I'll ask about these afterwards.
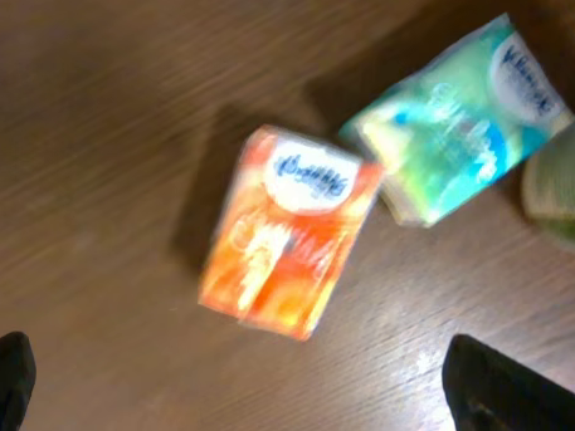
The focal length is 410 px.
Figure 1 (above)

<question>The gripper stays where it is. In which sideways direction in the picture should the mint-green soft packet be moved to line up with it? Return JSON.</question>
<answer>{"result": "left"}</answer>
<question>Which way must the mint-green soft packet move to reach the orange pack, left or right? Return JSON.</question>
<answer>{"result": "left"}</answer>
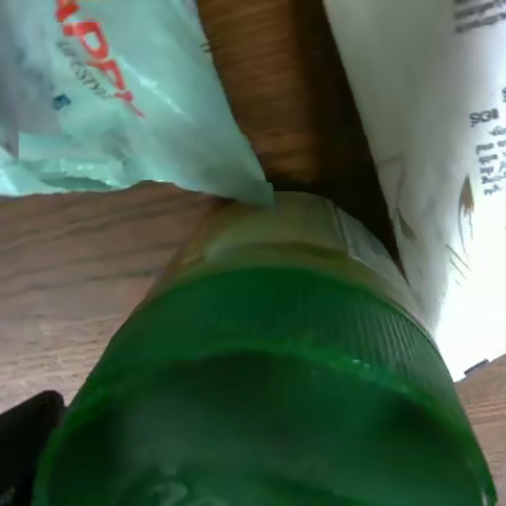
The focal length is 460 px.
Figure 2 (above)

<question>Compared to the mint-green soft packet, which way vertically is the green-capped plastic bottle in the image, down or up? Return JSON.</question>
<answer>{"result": "down"}</answer>
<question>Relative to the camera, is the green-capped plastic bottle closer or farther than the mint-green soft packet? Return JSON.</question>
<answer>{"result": "closer"}</answer>
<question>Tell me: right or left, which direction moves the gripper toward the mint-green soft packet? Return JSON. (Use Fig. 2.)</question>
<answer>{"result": "left"}</answer>
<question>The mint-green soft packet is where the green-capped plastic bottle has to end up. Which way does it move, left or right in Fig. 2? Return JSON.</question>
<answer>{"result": "left"}</answer>
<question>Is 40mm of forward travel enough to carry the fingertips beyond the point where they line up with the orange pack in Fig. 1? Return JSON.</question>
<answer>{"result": false}</answer>
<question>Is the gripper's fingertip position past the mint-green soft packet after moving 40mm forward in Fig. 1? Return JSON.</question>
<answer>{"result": false}</answer>
